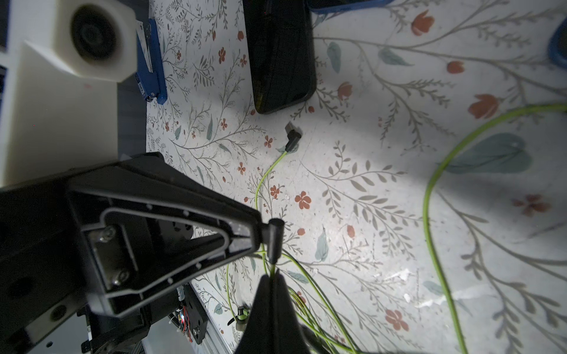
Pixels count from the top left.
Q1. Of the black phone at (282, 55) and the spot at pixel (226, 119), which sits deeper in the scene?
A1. the spot at pixel (226, 119)

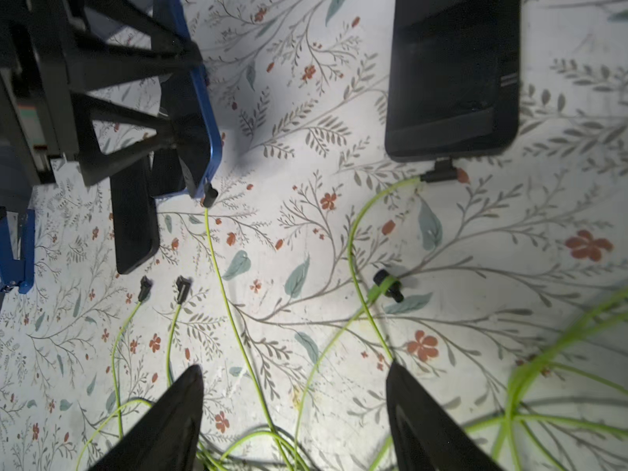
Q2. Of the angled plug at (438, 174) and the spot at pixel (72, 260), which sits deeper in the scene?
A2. the spot at pixel (72, 260)

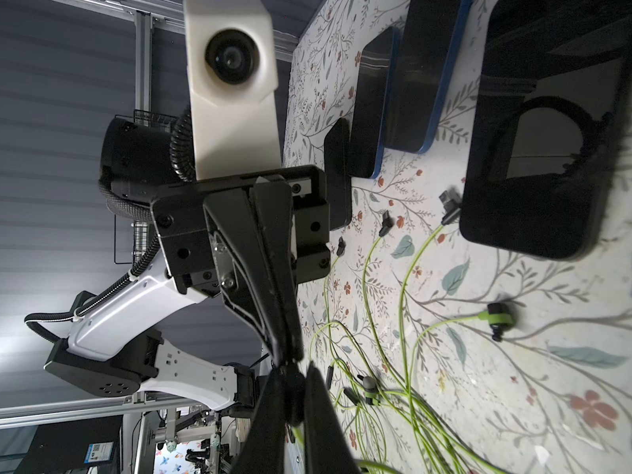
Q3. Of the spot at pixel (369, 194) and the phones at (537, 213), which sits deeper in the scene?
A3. the spot at pixel (369, 194)

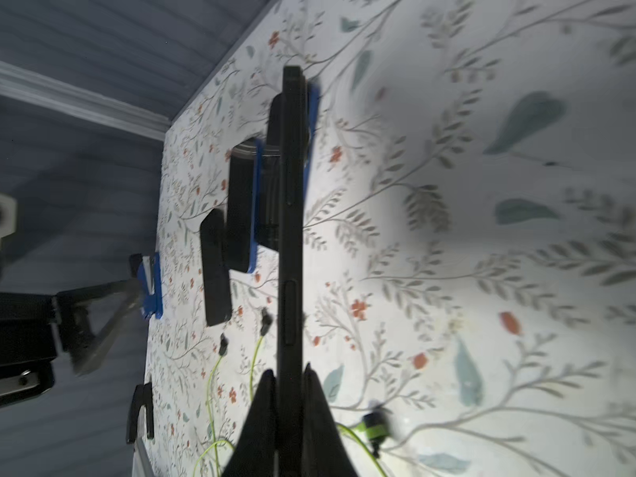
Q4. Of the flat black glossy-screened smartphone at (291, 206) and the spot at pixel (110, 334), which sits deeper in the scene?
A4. the spot at pixel (110, 334)

